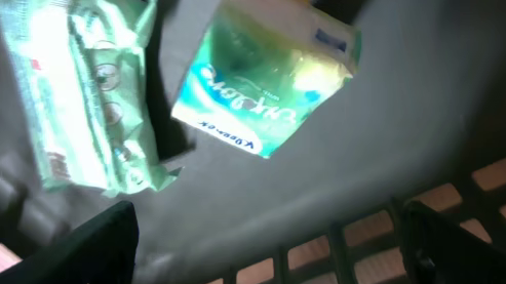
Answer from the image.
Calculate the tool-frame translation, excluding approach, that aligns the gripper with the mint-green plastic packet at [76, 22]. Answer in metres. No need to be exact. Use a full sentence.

In the end effector's frame, pointing the fingers straight at the mint-green plastic packet at [76, 22] calls for a shift of 0.07 metres to the left and 0.04 metres up.

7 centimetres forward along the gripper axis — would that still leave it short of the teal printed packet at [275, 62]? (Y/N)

N

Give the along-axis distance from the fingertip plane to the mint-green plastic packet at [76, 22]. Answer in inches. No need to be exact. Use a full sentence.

Moving straight along its axis, the tool tip reaches the level of the mint-green plastic packet at [76, 22] after 2 inches.

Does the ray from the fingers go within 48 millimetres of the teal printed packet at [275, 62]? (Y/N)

Y

